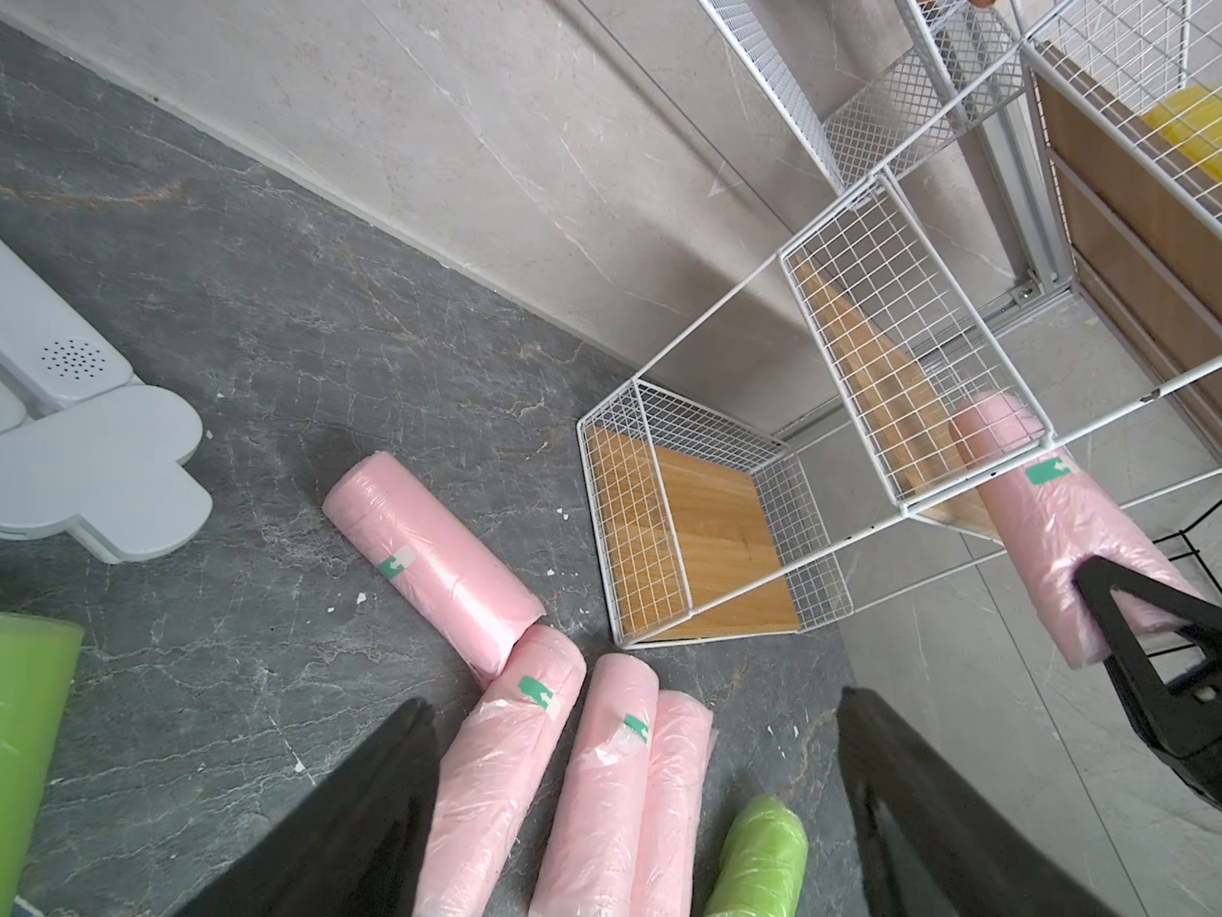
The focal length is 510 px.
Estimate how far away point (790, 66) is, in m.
0.41
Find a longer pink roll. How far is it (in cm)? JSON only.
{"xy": [1057, 520], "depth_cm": 26.2}
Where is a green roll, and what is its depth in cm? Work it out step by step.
Location: (761, 861)
Endpoints: (722, 851), (803, 875)
Size in the image = sqrt((803 - 722)^2 + (875 - 851)^2) = 84 px
Actual size: about 5.7 cm
Distance from the camera = focal length * actual size / size in the image = 510 * 5.7 / 84 = 34.6 cm
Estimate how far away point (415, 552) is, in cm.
28.0
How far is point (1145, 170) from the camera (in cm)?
24.1
